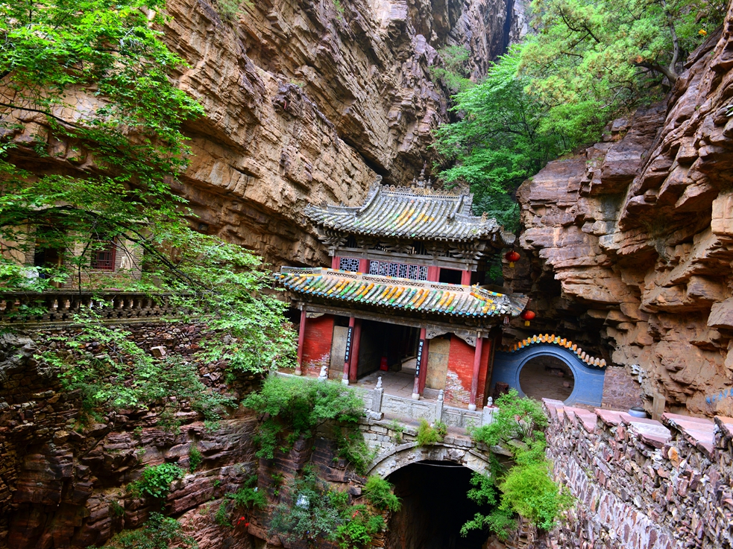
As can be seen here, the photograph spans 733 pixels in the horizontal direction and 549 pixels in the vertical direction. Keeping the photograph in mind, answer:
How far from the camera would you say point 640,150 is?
13431 mm

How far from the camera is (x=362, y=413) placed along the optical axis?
12.7 meters

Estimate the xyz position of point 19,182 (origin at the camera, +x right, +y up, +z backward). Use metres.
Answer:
(-5.69, 1.51, -6.66)

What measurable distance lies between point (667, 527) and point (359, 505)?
1007 centimetres

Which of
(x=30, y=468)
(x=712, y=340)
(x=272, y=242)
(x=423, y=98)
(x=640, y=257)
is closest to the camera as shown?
(x=30, y=468)

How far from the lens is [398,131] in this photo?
25.8 meters

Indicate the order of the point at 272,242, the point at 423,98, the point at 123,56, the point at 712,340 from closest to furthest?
the point at 123,56
the point at 712,340
the point at 272,242
the point at 423,98

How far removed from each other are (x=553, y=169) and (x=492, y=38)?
24.1 meters

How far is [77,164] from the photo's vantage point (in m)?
12.5

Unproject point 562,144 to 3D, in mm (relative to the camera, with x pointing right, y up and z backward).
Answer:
(8913, 5922, -19472)

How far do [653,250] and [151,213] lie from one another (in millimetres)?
14174

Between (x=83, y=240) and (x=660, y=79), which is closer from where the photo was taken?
(x=83, y=240)

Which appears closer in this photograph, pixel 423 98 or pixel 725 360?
pixel 725 360

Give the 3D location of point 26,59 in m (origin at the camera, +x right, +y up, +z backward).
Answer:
(-4.72, 2.99, -5.65)

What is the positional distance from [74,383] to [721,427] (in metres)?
11.4

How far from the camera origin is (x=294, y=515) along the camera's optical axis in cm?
1241

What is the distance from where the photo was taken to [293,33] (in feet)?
59.4

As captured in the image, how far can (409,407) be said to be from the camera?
506 inches

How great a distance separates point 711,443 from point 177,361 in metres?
12.1

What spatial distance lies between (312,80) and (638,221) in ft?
47.9

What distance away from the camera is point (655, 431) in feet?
15.2

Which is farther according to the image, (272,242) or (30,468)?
(272,242)

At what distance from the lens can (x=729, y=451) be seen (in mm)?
3001
